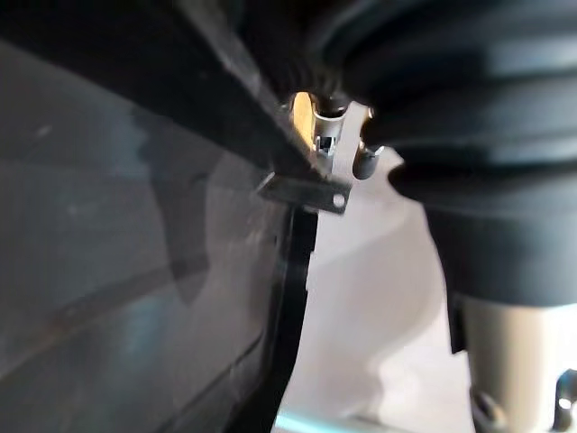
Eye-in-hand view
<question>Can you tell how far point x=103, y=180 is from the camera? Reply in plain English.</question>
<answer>Close to 7.5 centimetres.</answer>
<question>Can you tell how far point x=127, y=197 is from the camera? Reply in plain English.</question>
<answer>Close to 8.4 centimetres.</answer>
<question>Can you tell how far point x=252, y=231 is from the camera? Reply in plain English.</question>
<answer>Close to 16.2 centimetres.</answer>
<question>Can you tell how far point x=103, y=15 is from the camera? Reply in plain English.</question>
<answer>Close to 5.0 centimetres.</answer>
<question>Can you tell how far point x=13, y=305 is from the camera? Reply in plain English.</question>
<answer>Close to 6.1 centimetres.</answer>
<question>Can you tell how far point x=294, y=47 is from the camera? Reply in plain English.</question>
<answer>Close to 6.7 centimetres.</answer>
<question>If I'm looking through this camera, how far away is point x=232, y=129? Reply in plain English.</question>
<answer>That's 10.1 centimetres.</answer>
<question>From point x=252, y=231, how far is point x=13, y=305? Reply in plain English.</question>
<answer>10.9 centimetres or so.</answer>
